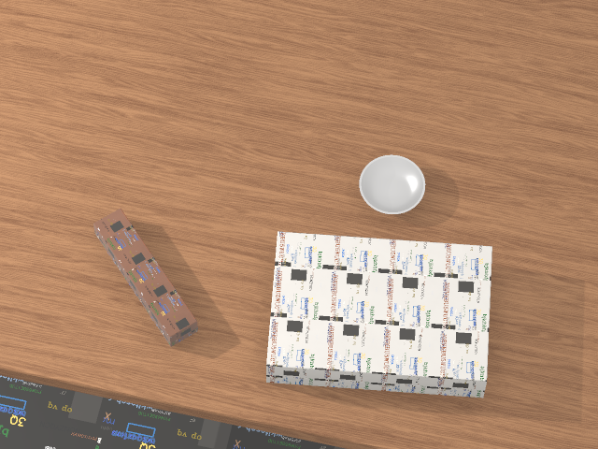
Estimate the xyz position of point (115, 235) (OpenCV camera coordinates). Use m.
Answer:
(-0.258, 0.015, 3.341)

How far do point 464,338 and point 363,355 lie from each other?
0.141m

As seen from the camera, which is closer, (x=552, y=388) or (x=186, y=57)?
(x=552, y=388)

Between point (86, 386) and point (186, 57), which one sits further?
point (186, 57)

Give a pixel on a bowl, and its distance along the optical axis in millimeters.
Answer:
(391, 184), 3415 millimeters

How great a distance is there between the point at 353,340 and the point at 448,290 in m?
0.152

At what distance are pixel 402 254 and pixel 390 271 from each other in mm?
31

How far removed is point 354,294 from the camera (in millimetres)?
3278

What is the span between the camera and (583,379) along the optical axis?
329.4cm

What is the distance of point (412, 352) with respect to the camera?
3242 mm

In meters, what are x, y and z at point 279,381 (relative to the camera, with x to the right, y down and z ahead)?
(-0.026, 0.216, 3.278)

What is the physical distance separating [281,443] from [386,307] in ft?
3.107

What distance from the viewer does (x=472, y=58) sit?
351.1 centimetres

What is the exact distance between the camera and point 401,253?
3.305 metres

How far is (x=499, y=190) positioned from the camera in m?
3.418

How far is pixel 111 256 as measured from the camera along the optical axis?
335.7 centimetres

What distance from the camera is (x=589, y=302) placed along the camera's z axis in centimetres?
334.4
